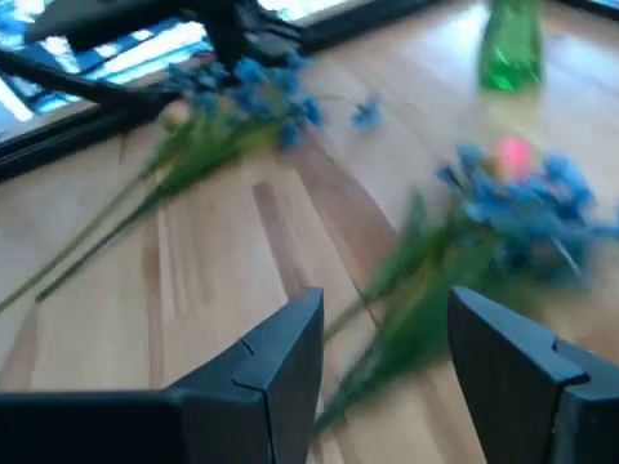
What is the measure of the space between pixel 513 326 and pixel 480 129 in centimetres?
31.0

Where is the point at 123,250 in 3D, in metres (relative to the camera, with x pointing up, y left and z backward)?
(-0.016, 0.157, -0.375)

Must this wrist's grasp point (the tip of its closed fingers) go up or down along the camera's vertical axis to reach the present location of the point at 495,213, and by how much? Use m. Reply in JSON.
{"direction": "up", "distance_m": 0.029}

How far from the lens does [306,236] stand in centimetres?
32.0

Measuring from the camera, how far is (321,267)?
0.963 feet

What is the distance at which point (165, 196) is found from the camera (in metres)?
0.415

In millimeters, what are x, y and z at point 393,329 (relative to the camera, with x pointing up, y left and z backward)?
(-53, -47, -225)

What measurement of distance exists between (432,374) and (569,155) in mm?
202

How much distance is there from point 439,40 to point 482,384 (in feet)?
1.611

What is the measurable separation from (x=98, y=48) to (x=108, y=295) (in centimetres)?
70.9

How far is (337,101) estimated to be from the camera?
1.477 feet

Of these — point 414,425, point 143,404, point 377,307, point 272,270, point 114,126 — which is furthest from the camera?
point 114,126

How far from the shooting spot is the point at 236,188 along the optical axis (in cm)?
39.0

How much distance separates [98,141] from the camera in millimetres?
546

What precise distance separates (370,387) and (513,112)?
271 mm

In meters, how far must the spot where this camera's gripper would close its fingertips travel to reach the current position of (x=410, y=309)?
0.126

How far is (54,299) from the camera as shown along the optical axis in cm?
35.6

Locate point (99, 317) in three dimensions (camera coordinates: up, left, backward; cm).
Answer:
(-6.4, 15.4, -32.6)

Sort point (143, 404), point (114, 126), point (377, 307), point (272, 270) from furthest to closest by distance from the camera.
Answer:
point (114, 126) → point (272, 270) → point (377, 307) → point (143, 404)

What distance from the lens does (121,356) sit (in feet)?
0.963

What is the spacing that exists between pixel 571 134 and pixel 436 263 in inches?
6.66

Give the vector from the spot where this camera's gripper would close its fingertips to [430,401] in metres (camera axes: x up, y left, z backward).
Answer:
(-0.068, -0.040, -0.101)

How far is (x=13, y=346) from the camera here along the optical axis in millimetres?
333

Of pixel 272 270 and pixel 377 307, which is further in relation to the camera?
pixel 272 270

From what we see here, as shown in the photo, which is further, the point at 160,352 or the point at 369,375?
the point at 160,352

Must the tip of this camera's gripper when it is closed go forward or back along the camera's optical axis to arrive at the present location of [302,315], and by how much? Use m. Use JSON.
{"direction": "back", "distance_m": 0.021}

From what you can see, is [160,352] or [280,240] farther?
[280,240]
